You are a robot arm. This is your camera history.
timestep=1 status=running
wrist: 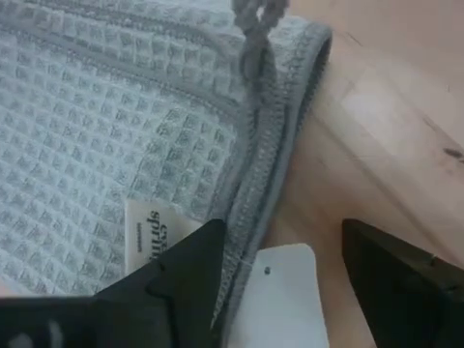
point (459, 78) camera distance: 4 inches
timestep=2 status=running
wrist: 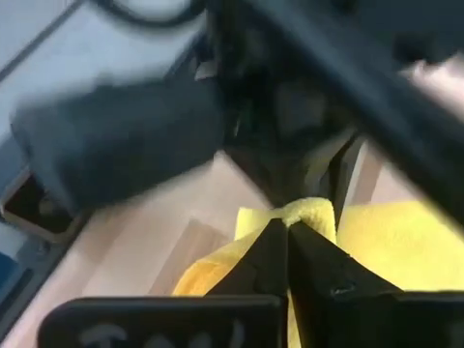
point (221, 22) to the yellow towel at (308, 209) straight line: 3 inches
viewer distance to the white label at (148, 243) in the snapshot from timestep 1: 4 inches
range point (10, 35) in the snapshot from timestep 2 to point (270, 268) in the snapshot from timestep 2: 80 inches
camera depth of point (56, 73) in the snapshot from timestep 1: 5 inches
